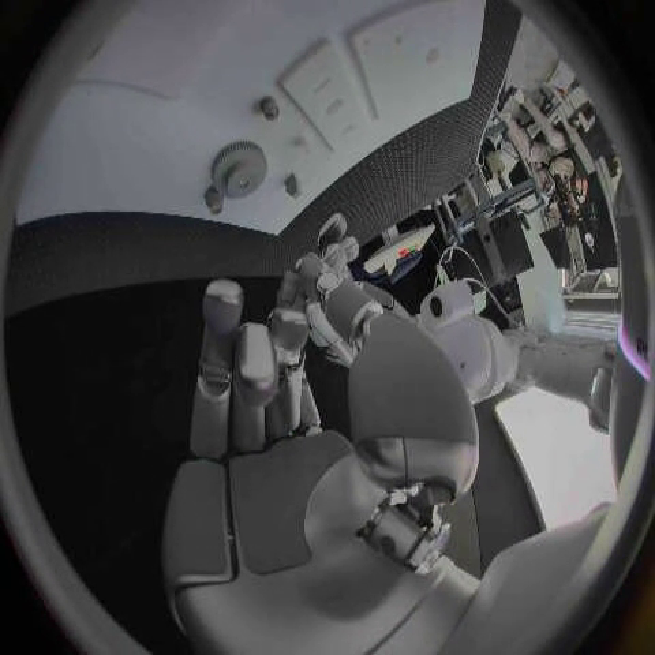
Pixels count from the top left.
**Give me the direct distance from the gear at (240, 169) to the spot at pixel (229, 206).
A) 0.070 meters
B) 0.038 meters**
A

**Distance of the spot at pixel (212, 161) relative to the spot at pixel (281, 180)?
A) 0.045 meters
B) 0.214 meters
C) 0.020 meters
D) 0.098 meters**
D

**What's the z-distance of the gear at (240, 169) from the camera?
A) 0.148 meters
B) 0.246 meters**
A

**The spot at pixel (385, 272): more than 0.75 meters from the lens or not?
A) No
B) Yes**
B

**How far does the camera sit from the spot at pixel (281, 180)?
A) 0.024 meters
B) 0.211 meters
C) 0.049 meters
D) 0.102 meters**
B

